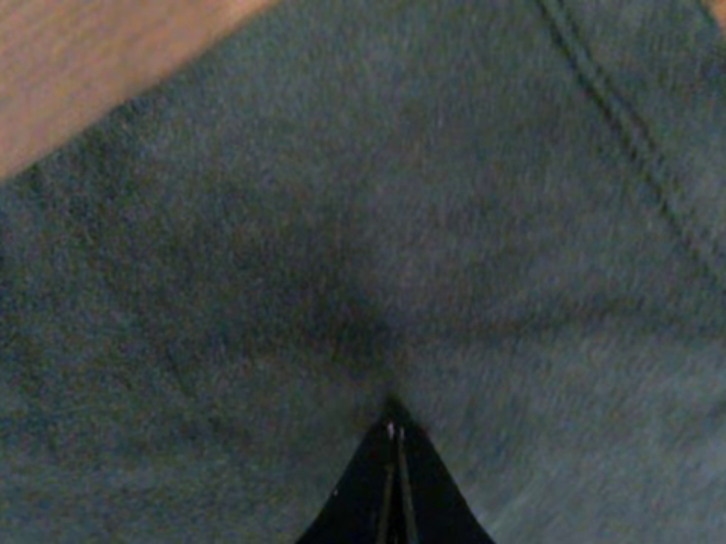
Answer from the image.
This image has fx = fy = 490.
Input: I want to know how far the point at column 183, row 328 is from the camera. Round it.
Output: It's roughly 4 inches from the lens.
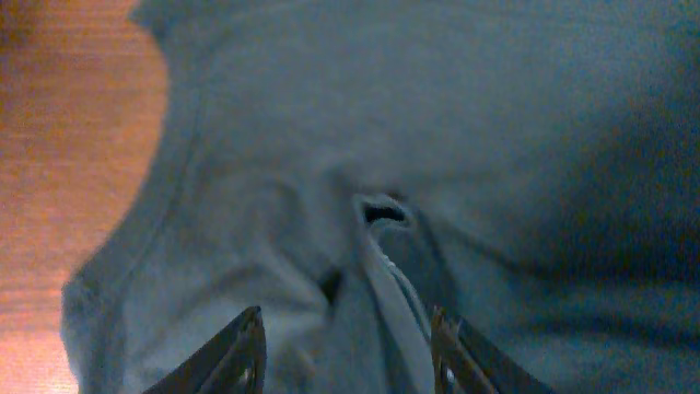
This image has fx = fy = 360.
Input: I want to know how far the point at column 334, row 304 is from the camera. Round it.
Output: It's roughly 7 inches from the lens.
